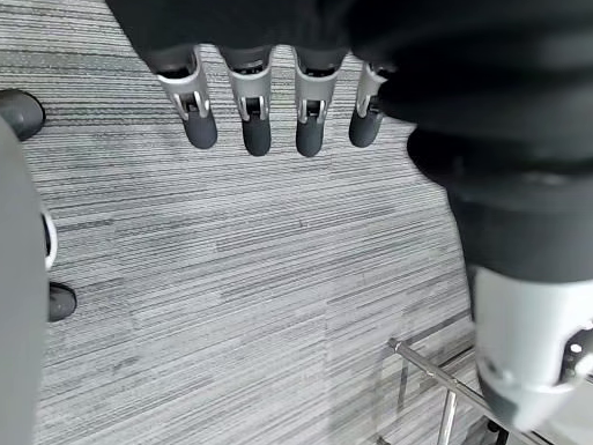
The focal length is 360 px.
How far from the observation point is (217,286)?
0.71 meters

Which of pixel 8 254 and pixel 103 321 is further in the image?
pixel 103 321

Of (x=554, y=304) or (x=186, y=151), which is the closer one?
(x=554, y=304)

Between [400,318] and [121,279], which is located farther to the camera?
[400,318]

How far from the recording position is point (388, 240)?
3.066 feet

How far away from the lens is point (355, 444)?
3.656 feet

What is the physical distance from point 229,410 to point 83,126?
2.109 ft

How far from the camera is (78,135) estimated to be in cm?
52.8

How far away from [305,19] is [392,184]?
2.786 ft

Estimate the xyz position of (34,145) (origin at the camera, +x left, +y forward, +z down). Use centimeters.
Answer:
(35.5, 50.7, -10.5)

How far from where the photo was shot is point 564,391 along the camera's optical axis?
63mm

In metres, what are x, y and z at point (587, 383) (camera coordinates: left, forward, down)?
(-1.262, 1.514, 0.697)

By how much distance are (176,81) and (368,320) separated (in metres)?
0.94

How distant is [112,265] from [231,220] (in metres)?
0.21

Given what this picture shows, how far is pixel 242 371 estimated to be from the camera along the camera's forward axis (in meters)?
0.80

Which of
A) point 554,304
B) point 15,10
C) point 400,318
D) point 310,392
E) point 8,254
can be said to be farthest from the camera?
point 400,318

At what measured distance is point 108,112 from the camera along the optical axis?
1.770 feet

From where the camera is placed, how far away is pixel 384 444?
46.49 inches

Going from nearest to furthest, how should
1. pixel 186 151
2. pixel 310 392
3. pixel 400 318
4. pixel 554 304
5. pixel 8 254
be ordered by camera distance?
pixel 554 304 → pixel 8 254 → pixel 186 151 → pixel 310 392 → pixel 400 318

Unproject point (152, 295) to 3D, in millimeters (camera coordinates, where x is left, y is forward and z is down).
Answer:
(254, 645, 129)

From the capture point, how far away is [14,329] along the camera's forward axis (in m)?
0.13

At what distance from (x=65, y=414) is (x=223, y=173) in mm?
491

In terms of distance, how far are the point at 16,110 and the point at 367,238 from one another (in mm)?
695
